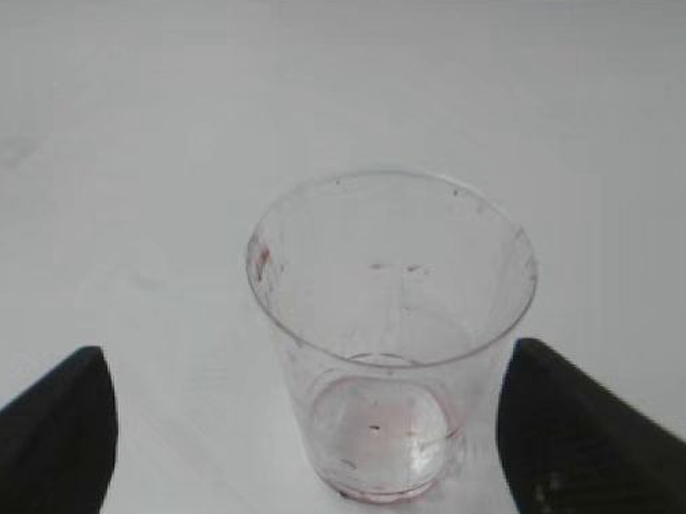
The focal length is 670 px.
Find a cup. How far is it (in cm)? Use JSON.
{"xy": [392, 327], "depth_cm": 25.6}
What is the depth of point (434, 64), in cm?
39.8
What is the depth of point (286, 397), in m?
0.242
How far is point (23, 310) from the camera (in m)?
0.274
